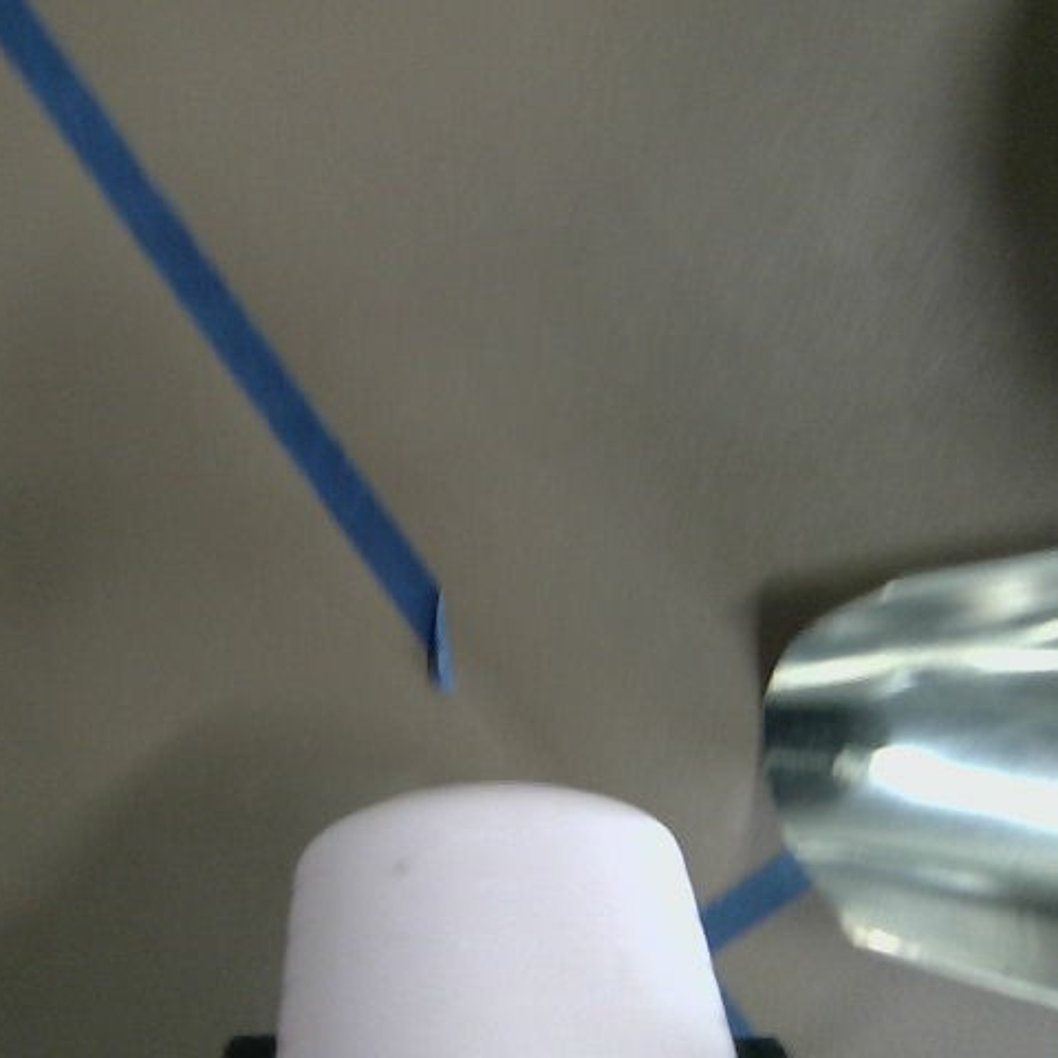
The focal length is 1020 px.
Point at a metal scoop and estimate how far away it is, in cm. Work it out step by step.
Position in the image: (953, 772)
Edge pixels: (938, 569), (938, 966)
Size in the image = 966 - 569 = 397 px
Actual size ≈ 8.4 cm
Distance from the camera = focal length · actual size / size in the image = 1020 · 8.4 / 397 = 21.6 cm
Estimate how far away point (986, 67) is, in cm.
18.9
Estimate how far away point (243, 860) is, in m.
0.213
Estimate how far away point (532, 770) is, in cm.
20.9
